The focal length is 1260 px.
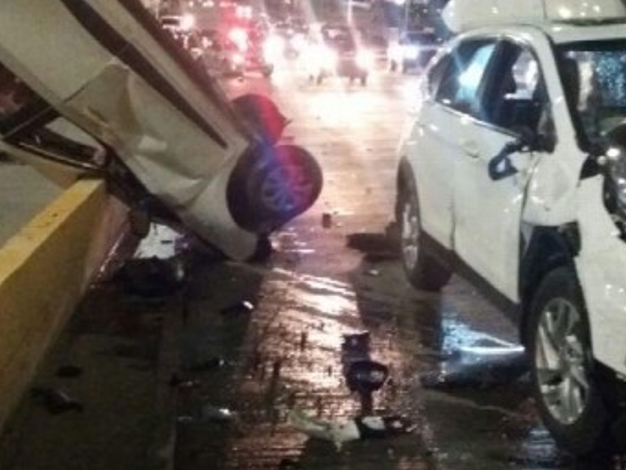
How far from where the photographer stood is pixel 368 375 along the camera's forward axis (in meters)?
6.60

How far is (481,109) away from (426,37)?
101ft

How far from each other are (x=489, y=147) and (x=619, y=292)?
1888 mm

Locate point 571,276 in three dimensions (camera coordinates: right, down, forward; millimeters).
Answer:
(1070, 171, 5175)

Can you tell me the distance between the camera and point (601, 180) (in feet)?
16.6

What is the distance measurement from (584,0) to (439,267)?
2825mm

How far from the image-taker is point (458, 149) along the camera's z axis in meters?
7.14

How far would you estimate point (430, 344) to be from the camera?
738 centimetres

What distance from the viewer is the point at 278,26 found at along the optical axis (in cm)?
6176

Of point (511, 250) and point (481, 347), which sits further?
point (481, 347)

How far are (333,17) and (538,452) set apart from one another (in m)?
73.0

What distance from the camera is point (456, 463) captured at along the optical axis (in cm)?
542

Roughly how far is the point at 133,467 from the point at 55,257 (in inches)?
72.3

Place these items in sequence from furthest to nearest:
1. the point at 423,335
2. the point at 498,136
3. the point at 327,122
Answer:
the point at 327,122, the point at 423,335, the point at 498,136

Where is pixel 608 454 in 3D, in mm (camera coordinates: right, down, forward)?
(1249, 927, 5290)

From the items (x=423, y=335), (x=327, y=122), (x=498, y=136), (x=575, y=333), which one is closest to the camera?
(x=575, y=333)

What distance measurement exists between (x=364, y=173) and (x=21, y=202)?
14.5 ft

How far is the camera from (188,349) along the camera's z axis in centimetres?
735

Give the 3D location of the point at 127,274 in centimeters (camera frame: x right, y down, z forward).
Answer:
(-126, 27, 861)

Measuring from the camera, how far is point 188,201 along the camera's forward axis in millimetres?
8757

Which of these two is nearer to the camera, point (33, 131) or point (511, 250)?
point (511, 250)

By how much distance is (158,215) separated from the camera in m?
8.99

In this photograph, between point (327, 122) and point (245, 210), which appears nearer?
point (245, 210)
